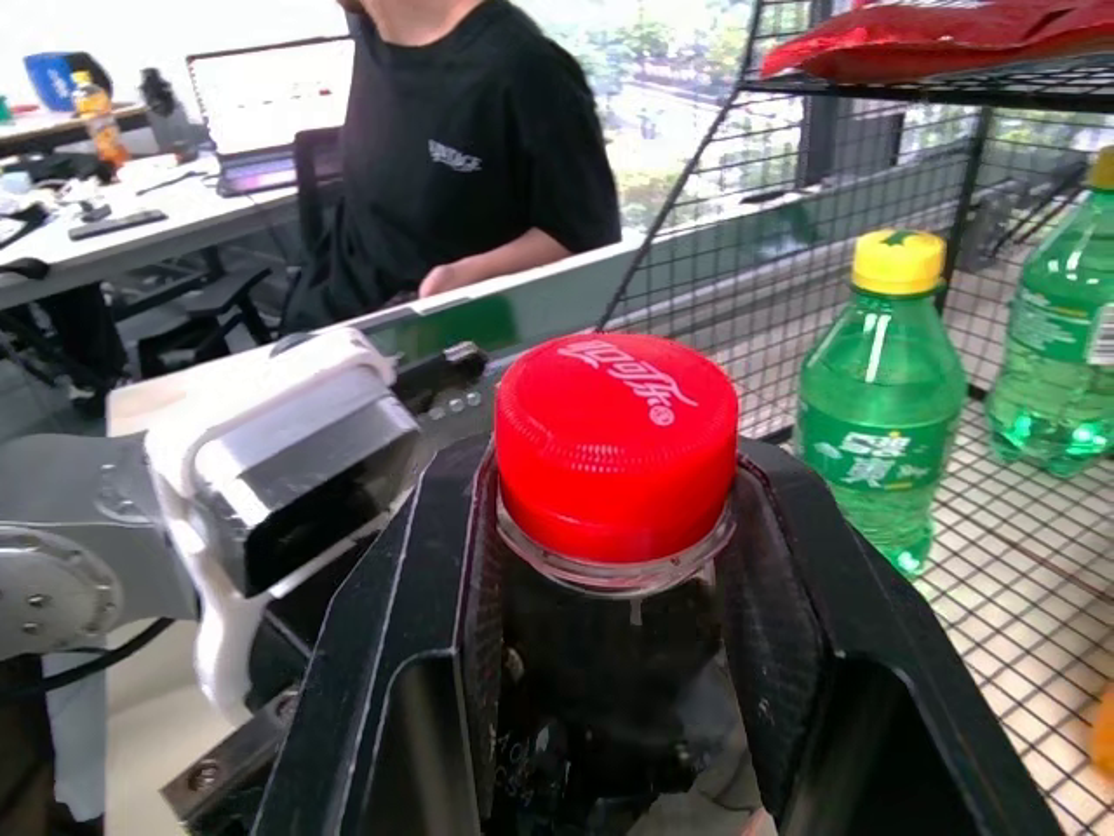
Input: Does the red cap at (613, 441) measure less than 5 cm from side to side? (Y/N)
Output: Y
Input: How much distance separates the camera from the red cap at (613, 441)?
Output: ~73 mm
